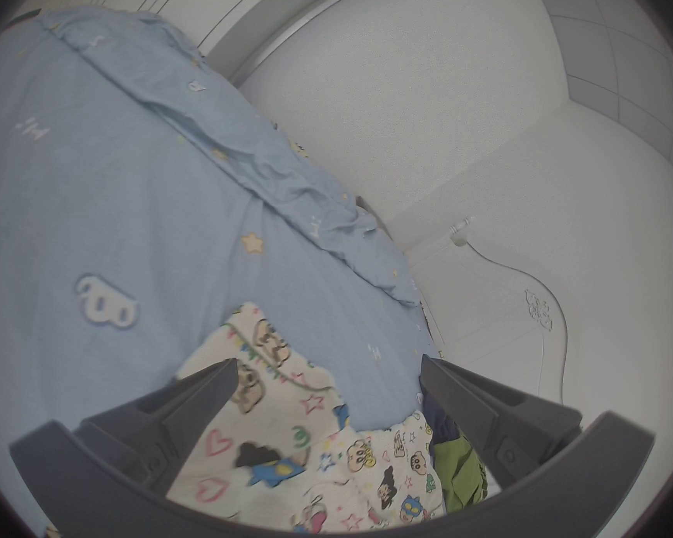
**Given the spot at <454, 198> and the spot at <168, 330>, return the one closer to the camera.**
spot at <168, 330>

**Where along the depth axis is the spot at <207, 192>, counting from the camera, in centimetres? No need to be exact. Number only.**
24

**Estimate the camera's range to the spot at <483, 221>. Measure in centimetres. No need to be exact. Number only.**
112

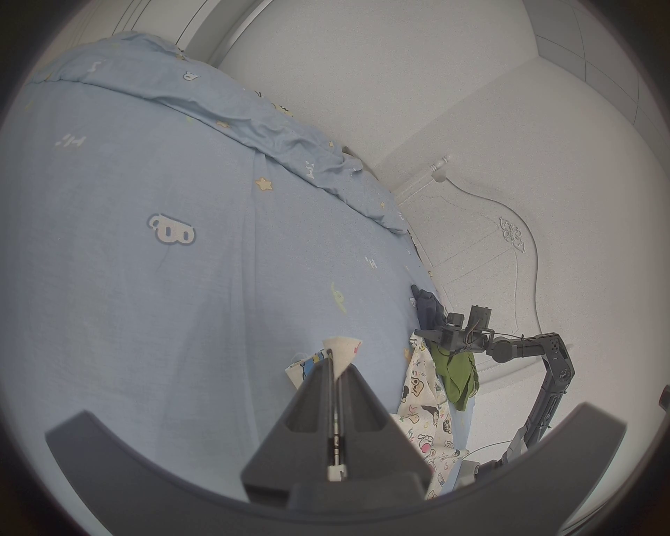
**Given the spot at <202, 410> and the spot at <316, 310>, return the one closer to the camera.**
spot at <202, 410>

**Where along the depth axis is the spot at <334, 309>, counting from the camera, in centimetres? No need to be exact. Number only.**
27

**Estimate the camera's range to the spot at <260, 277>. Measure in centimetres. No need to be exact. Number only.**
21

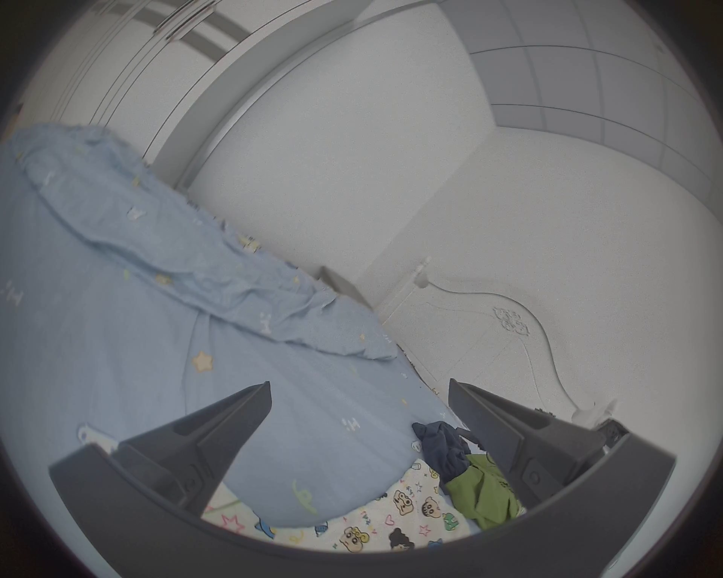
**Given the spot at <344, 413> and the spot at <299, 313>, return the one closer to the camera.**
spot at <344, 413>

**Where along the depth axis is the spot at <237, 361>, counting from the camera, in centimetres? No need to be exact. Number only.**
30

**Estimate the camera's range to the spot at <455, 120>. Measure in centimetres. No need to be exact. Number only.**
136

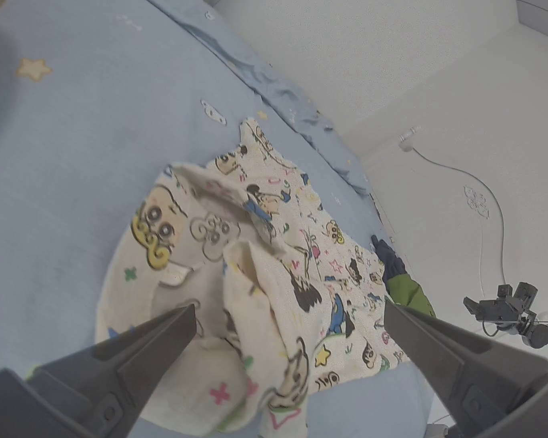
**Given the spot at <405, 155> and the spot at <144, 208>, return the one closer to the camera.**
spot at <144, 208>

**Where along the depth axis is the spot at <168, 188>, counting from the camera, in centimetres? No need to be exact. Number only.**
13

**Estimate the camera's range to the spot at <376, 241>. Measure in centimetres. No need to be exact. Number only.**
69

